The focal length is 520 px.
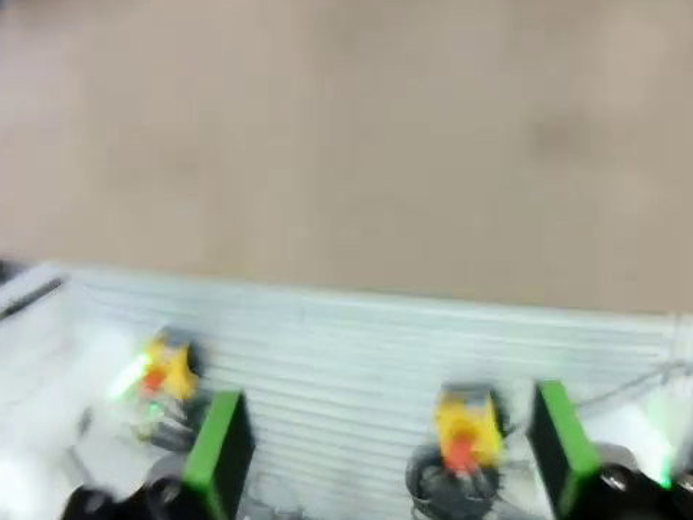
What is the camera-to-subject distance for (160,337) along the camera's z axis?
848mm

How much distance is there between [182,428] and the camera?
92.8 cm

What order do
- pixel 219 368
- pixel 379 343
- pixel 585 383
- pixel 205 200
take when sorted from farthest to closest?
pixel 219 368, pixel 379 343, pixel 585 383, pixel 205 200

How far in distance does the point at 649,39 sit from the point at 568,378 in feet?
1.401

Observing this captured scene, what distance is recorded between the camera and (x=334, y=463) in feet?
2.763

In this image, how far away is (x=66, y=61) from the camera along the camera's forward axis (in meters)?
0.514

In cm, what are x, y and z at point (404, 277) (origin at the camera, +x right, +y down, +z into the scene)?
(5.2, 1.6, 46.9)

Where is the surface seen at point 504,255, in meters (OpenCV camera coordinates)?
(0.132, -0.003, 0.422)

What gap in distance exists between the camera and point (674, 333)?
517 mm

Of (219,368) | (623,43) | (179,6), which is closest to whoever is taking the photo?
(623,43)

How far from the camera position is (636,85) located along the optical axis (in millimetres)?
323

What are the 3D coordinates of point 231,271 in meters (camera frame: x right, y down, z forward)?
(-0.123, 0.012, 0.547)

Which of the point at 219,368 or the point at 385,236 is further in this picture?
the point at 219,368

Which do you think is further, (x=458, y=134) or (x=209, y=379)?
(x=209, y=379)

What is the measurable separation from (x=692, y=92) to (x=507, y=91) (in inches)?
5.59

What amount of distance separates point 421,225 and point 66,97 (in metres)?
0.438

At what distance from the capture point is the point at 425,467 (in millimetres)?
728

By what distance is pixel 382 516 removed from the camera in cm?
86.7

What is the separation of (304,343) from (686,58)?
0.598m

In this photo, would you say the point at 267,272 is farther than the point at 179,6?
Yes

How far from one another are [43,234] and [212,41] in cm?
41.9

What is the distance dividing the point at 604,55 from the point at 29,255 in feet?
2.594

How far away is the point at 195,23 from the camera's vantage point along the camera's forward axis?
0.435m
